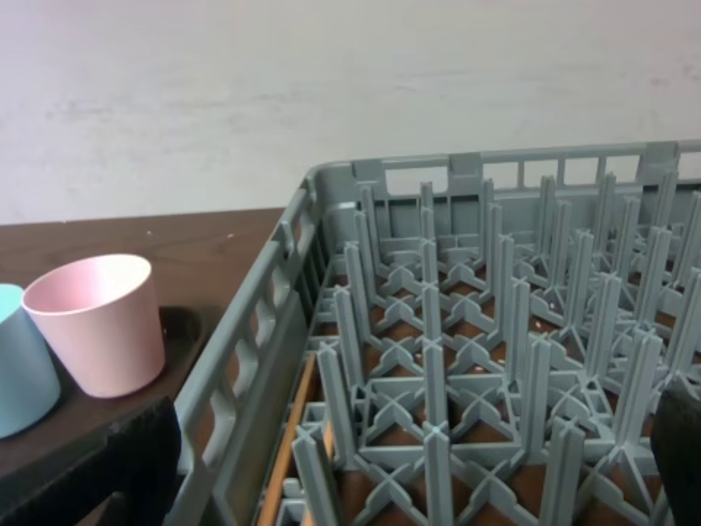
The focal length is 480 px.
> I'm curious how long the pale pink cup @ column 113, row 309 is. In mm, please.
98
> Based on this photo, what's the distance between the pale pink cup @ column 113, row 309 and the light-blue cup @ column 2, row 373 in mm?
77
